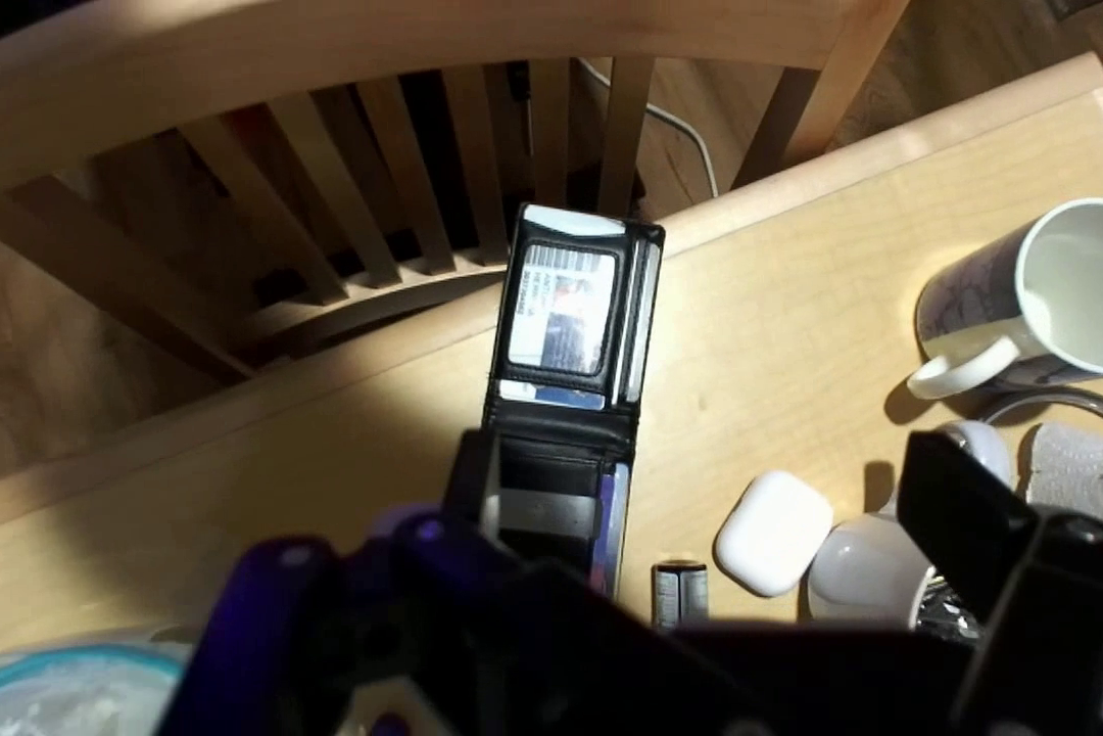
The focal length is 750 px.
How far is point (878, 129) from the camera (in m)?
1.32
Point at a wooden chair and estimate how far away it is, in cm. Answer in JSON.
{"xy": [388, 42], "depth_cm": 34.9}
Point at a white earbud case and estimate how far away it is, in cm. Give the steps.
Position in the image: (775, 533)
Edges: (741, 585), (805, 482)
Size in pixels = √((805 − 741)² + (585 − 482)²) = 121 px
Physical size ≈ 6.3 cm
Distance from the camera = focal length × physical size ÷ size in pixels = 750 × 6.3 ÷ 121 = 39.0 cm
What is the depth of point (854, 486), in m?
0.41
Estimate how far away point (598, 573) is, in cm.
36.7
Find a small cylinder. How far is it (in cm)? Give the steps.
Position in the image: (680, 593)
Edges: (651, 595), (708, 595)
Size in pixels = 708 − 651 = 57 px
Physical size ≈ 2.9 cm
Distance from the camera = focal length × physical size ÷ size in pixels = 750 × 2.9 ÷ 57 = 38.2 cm
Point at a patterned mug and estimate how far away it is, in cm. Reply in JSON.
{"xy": [970, 297], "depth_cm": 36.5}
